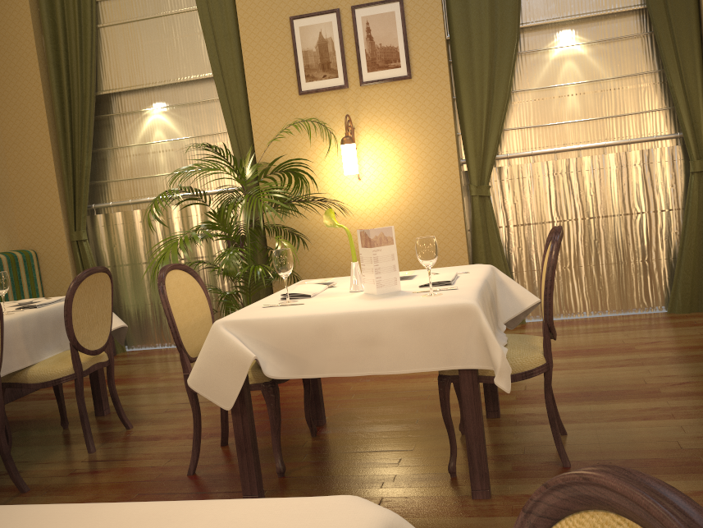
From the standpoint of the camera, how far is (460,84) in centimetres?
559

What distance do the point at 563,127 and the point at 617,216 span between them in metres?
0.80

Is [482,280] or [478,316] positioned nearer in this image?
[478,316]

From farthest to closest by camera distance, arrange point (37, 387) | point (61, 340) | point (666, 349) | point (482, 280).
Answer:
1. point (666, 349)
2. point (61, 340)
3. point (37, 387)
4. point (482, 280)

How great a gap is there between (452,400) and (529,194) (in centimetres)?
233

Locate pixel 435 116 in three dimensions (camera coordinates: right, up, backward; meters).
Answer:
(0.65, 1.15, -5.63)

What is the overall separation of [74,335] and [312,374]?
1.66m

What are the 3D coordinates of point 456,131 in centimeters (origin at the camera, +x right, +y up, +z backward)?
(83, 105, -574)

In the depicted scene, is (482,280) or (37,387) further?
(37,387)

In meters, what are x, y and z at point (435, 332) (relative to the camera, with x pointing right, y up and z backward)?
(0.30, -0.25, -2.62)

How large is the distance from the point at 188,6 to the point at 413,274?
12.5 ft

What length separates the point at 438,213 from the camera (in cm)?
572

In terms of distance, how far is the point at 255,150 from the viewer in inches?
237

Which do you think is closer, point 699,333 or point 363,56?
point 699,333

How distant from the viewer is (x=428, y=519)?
8.54 ft

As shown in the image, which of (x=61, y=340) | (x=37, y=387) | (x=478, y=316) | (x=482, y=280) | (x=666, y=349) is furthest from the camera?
(x=666, y=349)

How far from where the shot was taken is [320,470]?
126 inches

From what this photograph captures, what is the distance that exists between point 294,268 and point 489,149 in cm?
186

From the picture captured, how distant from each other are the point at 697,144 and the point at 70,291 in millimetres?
4355

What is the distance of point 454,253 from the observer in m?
5.73

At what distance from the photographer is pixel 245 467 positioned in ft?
9.59

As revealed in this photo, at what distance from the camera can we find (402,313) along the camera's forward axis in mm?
2643

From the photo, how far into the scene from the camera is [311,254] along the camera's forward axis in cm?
601
